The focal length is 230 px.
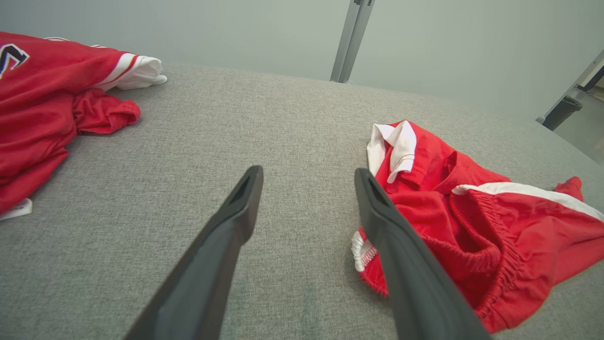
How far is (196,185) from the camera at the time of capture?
19.3 cm

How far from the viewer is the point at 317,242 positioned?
0.178 metres

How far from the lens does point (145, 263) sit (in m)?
0.147

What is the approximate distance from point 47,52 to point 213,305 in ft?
0.897

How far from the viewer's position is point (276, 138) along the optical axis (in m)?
0.253

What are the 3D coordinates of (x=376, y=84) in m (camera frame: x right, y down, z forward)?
(0.256, -0.268, 0.782)

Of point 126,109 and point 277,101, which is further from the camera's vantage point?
point 277,101

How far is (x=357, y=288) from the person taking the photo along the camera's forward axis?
162 mm

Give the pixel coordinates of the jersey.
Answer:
(42,103)

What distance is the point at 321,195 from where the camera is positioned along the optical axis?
0.684ft

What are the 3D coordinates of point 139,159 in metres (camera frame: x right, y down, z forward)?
(-0.144, -0.003, 0.201)

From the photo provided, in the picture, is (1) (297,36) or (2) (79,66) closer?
(2) (79,66)

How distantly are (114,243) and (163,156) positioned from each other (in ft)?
0.274

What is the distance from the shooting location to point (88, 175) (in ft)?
0.594

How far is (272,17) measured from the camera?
0.604 meters

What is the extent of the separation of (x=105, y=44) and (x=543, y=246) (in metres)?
0.910

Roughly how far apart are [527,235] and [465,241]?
0.148 ft

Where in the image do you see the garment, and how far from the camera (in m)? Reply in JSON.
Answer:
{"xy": [495, 227], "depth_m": 0.164}

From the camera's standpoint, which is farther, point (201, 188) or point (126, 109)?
point (126, 109)
